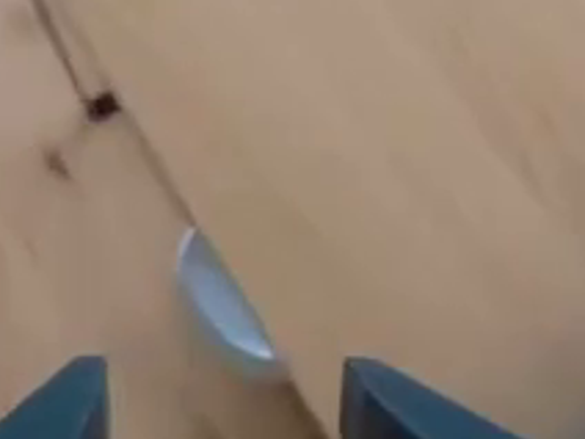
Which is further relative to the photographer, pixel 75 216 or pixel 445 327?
pixel 75 216

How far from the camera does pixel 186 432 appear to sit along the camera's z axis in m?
0.365

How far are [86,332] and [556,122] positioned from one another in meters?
0.216

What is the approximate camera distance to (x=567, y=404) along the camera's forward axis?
0.733 feet

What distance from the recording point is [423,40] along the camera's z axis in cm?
25.6

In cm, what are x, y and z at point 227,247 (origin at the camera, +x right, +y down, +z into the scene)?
(-1.8, 0.7, 23.8)

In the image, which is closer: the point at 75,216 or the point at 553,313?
the point at 553,313

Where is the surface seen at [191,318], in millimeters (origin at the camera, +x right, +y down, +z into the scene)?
(-43, 42, 380)

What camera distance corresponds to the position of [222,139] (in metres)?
0.247

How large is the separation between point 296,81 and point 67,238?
7.00 inches

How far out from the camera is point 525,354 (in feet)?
0.746

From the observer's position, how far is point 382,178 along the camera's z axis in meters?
0.243

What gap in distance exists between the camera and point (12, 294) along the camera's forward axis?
0.383 metres

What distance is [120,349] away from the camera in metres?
0.375

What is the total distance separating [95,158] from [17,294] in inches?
2.79

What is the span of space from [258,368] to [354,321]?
0.126 meters

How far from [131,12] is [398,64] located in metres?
0.078

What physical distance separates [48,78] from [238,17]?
0.188m

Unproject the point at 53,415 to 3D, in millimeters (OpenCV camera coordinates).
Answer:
(-24, 19, 87)

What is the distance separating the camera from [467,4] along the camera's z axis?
260 mm
